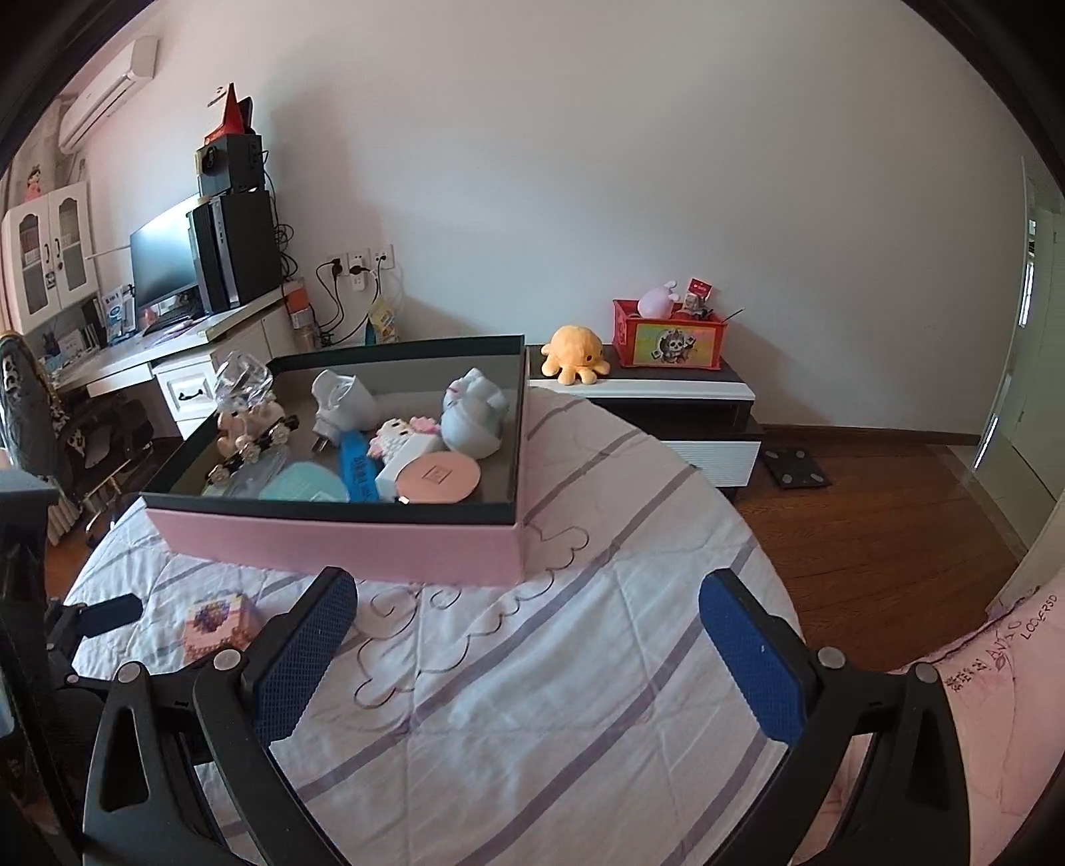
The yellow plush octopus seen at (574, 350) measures 15 cm across.
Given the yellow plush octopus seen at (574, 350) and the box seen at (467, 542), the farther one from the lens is the yellow plush octopus.
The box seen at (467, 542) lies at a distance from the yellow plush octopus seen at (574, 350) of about 96 cm.
